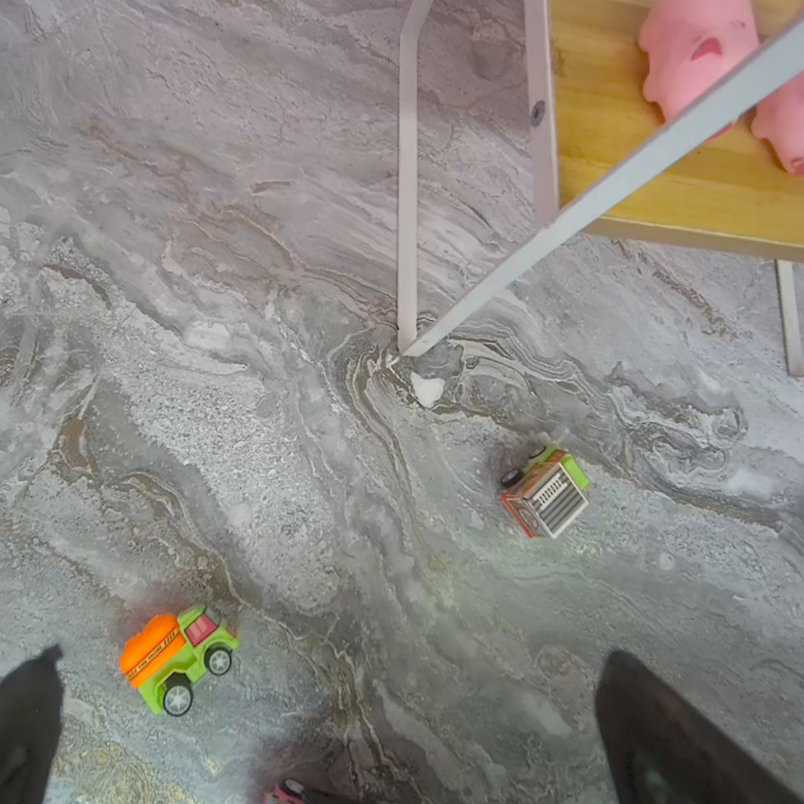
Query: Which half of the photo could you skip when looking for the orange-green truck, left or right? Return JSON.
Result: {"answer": "right"}
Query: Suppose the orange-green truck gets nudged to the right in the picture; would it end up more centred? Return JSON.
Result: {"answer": "yes"}
